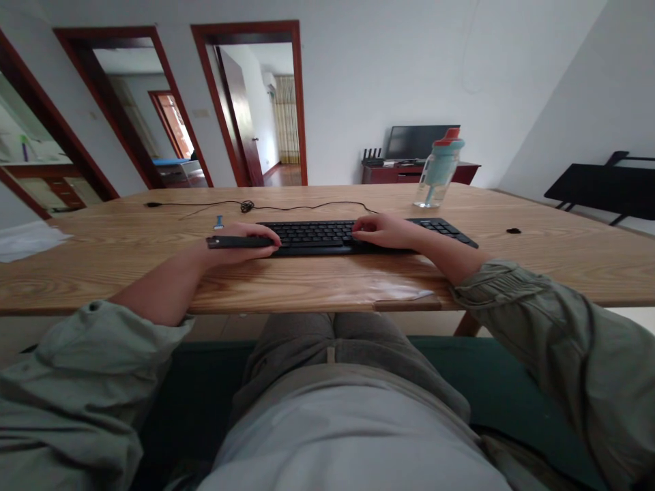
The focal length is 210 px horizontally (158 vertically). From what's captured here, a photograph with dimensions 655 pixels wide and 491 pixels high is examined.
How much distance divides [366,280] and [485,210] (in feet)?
1.681

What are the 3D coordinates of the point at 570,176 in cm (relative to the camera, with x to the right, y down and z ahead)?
(214.2, -81.2, 201.9)

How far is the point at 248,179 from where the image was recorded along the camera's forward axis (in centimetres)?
263.7

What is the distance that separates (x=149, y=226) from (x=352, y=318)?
2.049ft

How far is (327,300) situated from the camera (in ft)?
0.936

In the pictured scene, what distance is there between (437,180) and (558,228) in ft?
0.935

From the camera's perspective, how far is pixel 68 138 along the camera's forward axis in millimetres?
1625

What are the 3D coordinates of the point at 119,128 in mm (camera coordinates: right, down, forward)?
(-2189, -1626, 2020)

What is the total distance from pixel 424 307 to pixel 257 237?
261 mm

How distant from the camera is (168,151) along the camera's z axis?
17.246ft

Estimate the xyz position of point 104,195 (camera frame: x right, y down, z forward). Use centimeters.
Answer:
(-250.1, -73.5, 216.4)

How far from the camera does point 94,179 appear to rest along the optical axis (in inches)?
76.97

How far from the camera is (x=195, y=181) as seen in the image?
14.664 ft

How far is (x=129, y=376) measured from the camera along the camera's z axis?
19.8 cm

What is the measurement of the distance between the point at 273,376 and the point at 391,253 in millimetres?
351

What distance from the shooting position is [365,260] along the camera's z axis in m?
0.368

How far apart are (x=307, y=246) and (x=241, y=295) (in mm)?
159

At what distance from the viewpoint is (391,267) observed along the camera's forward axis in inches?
13.92
